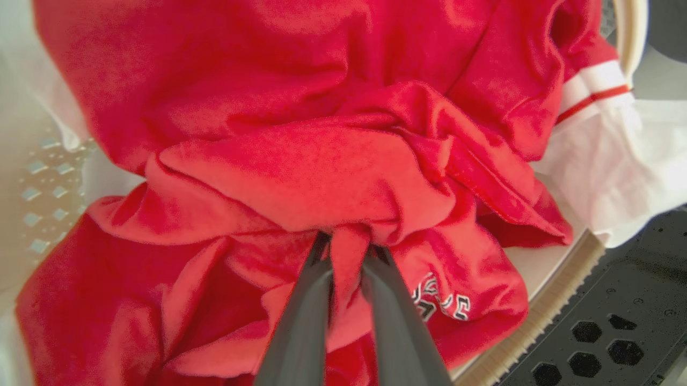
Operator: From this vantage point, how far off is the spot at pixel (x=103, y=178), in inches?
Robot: 6.1 inches.
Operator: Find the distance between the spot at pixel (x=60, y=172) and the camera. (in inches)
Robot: 5.5 inches.
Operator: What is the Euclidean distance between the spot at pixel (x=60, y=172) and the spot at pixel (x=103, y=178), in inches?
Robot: 0.8 inches.
